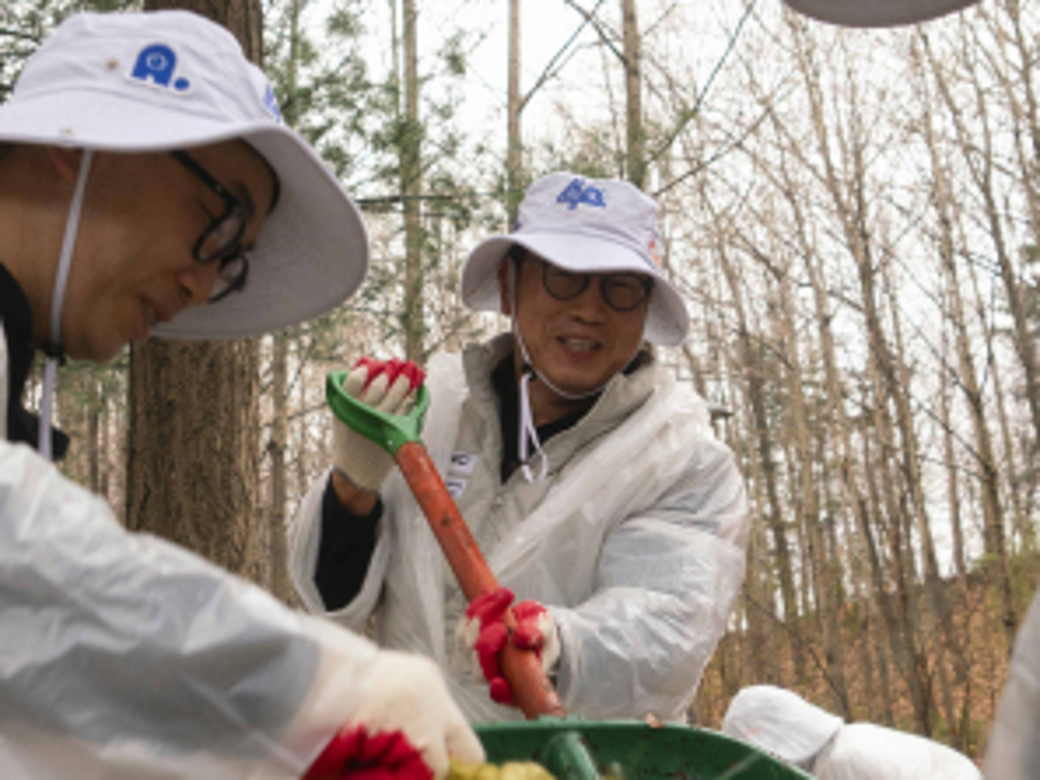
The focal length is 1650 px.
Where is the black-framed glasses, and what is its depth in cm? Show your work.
Position in the image: (222, 232)
Endpoints: (183, 152), (236, 292)
Span in pixels = √((236 - 183)² + (292 - 152)²) = 150 px
Actual span ≈ 12.0 cm
Depth = focal length × actual span / span in pixels = 1650 × 12.0 / 150 = 132.0 cm
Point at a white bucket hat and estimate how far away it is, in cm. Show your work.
Position in the image: (180, 117)
Endpoints: (36, 54), (365, 274)
Span in pixels = √((365 - 36)² + (274 - 54)²) = 396 px
Actual span ≈ 30.0 cm
Depth = focal length × actual span / span in pixels = 1650 × 30.0 / 396 = 125.0 cm
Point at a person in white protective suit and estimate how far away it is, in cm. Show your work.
Position in the image: (544, 477)
Endpoints: (509, 715), (600, 183)
Span in pixels = √((600 - 509)² + (715 - 183)²) = 540 px
Actual span ≈ 67.1 cm
Depth = focal length × actual span / span in pixels = 1650 × 67.1 / 540 = 205.0 cm
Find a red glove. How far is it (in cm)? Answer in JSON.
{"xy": [390, 743], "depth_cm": 98.5}
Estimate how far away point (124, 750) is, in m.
0.923
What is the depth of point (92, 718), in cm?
91.8
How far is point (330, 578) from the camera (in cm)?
204.5
